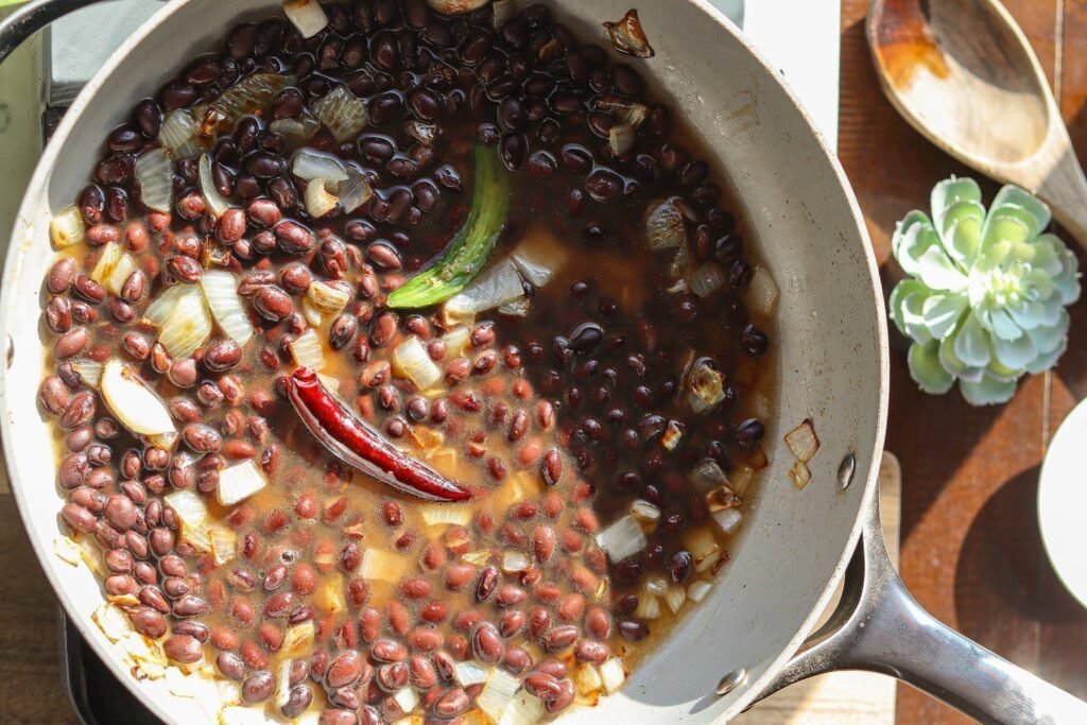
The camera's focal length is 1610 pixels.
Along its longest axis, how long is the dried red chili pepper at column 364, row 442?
About 6.9 centimetres.
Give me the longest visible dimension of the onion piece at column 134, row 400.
About 2.8 centimetres.
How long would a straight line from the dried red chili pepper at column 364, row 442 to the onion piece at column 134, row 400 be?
About 7.2 centimetres.
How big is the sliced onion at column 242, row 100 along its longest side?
About 3.3 centimetres.
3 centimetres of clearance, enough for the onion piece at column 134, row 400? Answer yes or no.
Yes.
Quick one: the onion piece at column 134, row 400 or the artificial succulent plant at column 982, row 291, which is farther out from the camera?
The artificial succulent plant.
